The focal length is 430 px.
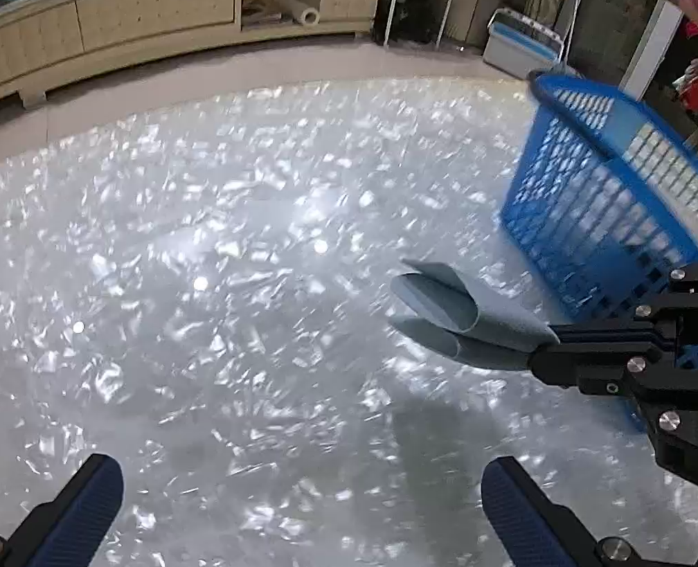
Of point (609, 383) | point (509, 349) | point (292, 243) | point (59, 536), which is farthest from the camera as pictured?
point (292, 243)

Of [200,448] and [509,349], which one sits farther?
[200,448]

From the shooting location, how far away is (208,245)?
10.74 inches

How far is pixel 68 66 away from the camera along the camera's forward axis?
3.376ft

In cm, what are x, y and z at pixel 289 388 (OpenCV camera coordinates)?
(-3.2, 5.6, 22.3)

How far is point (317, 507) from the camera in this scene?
187mm

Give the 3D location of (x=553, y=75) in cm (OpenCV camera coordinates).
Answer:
(14.7, -15.0, 25.0)

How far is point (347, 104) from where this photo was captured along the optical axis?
0.412 meters

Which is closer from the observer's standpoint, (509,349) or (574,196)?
(509,349)

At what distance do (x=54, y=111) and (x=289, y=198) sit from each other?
48.55 inches

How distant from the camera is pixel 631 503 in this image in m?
0.212

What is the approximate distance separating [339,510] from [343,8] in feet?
5.685

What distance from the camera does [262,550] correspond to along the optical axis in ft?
0.556

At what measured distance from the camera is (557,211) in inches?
10.41

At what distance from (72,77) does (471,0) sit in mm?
1639

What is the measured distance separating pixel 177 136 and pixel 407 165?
0.204 m

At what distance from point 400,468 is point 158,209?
0.783ft

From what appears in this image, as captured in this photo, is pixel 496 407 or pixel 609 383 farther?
pixel 496 407

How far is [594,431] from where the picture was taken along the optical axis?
24.0 centimetres

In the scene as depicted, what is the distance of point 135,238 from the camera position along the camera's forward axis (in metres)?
0.267

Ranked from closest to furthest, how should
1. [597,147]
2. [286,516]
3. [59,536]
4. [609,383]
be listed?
[59,536] → [609,383] → [286,516] → [597,147]

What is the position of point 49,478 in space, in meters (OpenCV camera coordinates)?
(-0.155, 0.099, 0.163)

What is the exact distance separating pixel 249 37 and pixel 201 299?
4.772ft
